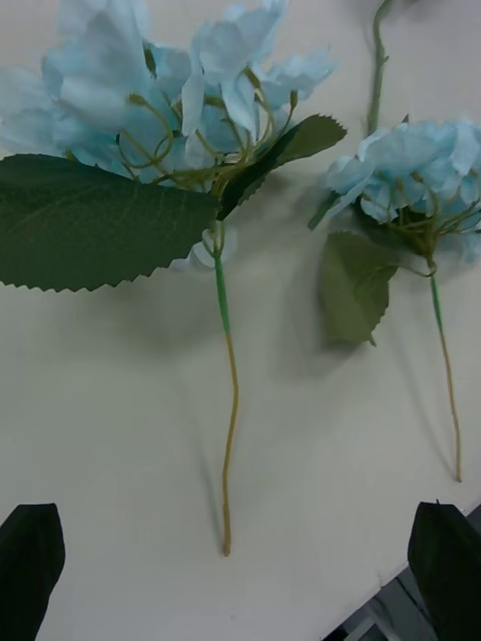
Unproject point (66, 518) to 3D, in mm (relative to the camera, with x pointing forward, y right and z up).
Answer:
(226, -100, -115)

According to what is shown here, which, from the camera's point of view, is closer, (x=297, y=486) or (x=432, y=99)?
(x=297, y=486)

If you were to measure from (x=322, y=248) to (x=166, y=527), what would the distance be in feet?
0.726

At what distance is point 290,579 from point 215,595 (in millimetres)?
58

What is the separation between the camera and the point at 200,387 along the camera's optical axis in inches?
10.19

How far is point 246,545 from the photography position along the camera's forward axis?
271mm

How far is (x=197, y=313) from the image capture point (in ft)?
0.848

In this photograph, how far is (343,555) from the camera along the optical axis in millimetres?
304

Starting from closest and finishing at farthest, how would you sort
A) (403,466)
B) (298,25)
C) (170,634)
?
1. (170,634)
2. (298,25)
3. (403,466)

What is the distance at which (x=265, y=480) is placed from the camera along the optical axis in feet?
0.910

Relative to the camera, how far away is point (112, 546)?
236 millimetres

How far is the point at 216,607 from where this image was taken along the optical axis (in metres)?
0.263

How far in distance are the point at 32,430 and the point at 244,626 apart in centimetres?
20.0

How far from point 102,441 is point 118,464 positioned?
0.018 metres

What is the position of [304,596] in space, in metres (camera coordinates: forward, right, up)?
(0.290, 0.049, -0.206)

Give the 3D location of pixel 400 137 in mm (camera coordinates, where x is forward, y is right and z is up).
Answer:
(255, 106, 120)

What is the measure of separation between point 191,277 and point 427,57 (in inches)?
11.67

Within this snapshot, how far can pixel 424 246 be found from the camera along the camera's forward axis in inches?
12.48

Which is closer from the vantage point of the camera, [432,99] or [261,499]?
[261,499]

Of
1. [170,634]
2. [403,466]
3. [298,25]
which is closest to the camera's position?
[170,634]

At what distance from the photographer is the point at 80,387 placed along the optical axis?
0.754ft

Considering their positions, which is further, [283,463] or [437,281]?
[437,281]

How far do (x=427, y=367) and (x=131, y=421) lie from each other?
0.251 m
